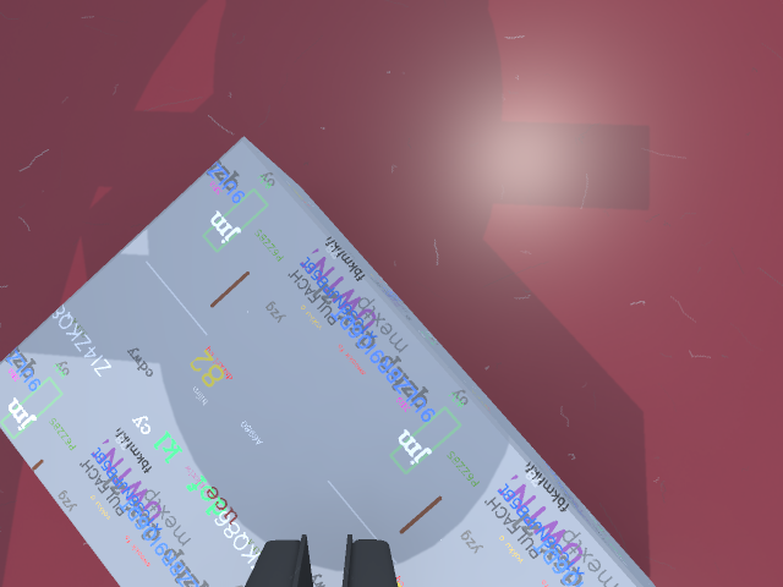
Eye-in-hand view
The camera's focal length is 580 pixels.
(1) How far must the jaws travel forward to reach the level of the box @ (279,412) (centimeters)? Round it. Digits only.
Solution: 2
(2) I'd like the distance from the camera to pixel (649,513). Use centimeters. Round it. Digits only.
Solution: 14
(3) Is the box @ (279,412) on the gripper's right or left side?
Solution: left
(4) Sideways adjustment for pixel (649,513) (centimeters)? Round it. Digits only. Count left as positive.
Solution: -7
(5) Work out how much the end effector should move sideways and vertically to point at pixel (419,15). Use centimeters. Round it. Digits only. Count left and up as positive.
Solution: (-2, 8)
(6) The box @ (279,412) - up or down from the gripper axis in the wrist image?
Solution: up
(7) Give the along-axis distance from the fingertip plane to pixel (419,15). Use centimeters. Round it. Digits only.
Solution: 10
